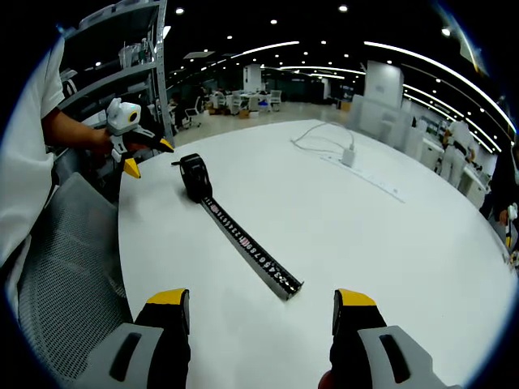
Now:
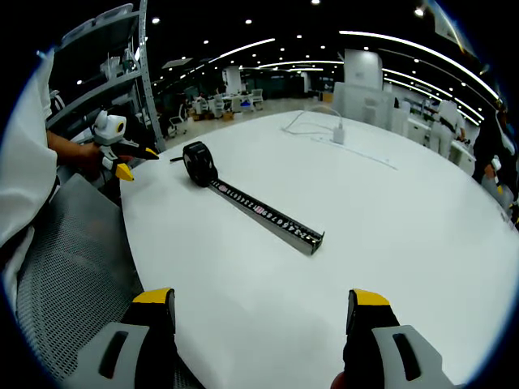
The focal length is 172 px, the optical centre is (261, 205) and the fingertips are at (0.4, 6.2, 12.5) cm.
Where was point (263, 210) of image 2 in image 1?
[248, 243]
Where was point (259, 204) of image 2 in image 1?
[246, 236]
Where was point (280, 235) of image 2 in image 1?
[260, 274]
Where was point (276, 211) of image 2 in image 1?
[260, 248]
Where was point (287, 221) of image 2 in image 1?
[269, 261]
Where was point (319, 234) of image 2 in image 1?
[299, 282]
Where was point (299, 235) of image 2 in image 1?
[278, 279]
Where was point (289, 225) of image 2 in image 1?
[270, 266]
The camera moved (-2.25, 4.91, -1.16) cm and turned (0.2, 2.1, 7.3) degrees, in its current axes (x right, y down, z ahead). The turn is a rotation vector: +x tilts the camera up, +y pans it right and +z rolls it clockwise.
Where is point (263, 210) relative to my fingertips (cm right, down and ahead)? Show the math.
In image 1: (248, 243)
Lens distortion: small
Corrected for the turn = (248, 243) rotated by (-0.2, -2.1, -7.3) degrees = (247, 245)
Parallax in y = 245 - 210 = 35 px
Pixels from centre = 245 - 205 = 40 px
Depth = (focal length * move down - pixels from centre * move ahead) / parallax = (172 * 4.91 - 40 * (-1.16)) / 35 = (844.52 - (-46.4)) / 35 = 890.92 / 35 = 25.5 cm
Right of the camera = (x - centre x) * depth / focal length = (263 - 261) * 25.5 / 172 = 0.3 cm
Down from the camera = (y - centre y) * depth / focal length = (210 - 205) * 25.5 / 172 = 0.7 cm
From the fingertips = (right, down, depth) - fingertips = (0.3, 0.7, 25.5) - (0.4, 6.2, 12.5) = (-0.1, -5.5, 13.0) cm
Between the fingers? no
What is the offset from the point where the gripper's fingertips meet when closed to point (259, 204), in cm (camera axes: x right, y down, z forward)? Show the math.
In image 1: (246, 236)
Lens distortion: small
Corrected for the turn = (246, 236) rotated by (-0.2, -2.1, -7.3) degrees = (244, 239)
Parallax in y = 239 - 204 = 35 px
Pixels from centre = 239 - 205 = 34 px
Depth = (focal length * move down - pixels from centre * move ahead) / parallax = (172 * 4.91 - 34 * (-1.16)) / 35 = (844.52 - (-39.44)) / 35 = 883.96 / 35 = 25.3 cm
Right of the camera = (x - centre x) * depth / focal length = (259 - 261) * 25.3 / 172 = -0.3 cm
Down from the camera = (y - centre y) * depth / focal length = (204 - 205) * 25.3 / 172 = -0.1 cm
From the fingertips = (right, down, depth) - fingertips = (-0.3, -0.1, 25.3) - (0.4, 6.2, 12.5) = (-0.7, -6.3, 12.8) cm
Between the fingers? no
